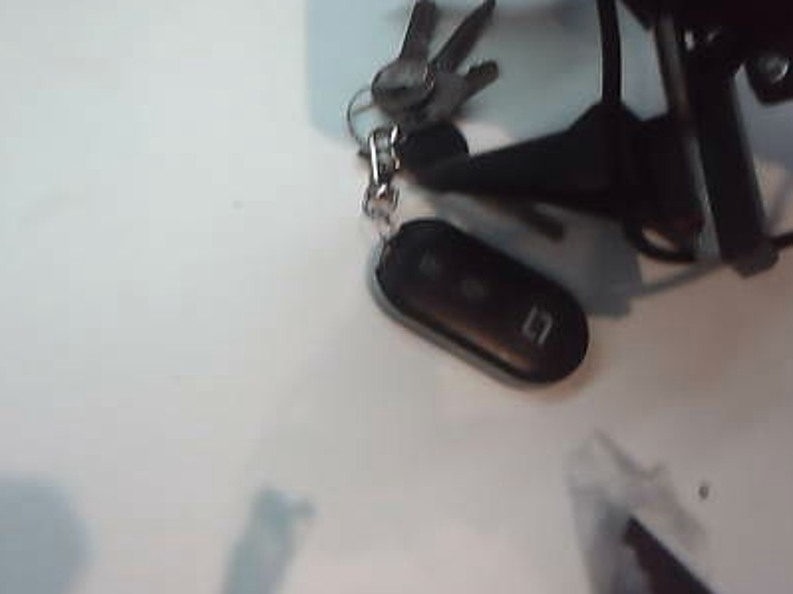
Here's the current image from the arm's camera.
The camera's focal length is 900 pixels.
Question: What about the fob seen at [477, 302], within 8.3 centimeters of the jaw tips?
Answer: No

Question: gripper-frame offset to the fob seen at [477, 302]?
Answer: 5.4 centimeters to the right, then 8.6 centimeters down, then 15.3 centimeters forward

